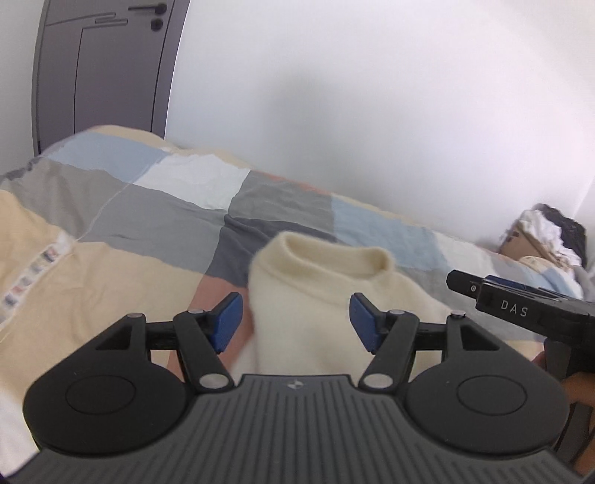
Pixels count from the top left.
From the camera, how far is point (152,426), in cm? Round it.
4
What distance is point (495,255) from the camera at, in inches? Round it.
24
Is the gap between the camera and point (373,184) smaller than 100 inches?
yes
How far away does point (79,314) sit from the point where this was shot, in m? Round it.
0.22
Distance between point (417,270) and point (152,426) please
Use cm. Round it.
48
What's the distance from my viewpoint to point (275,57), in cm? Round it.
80
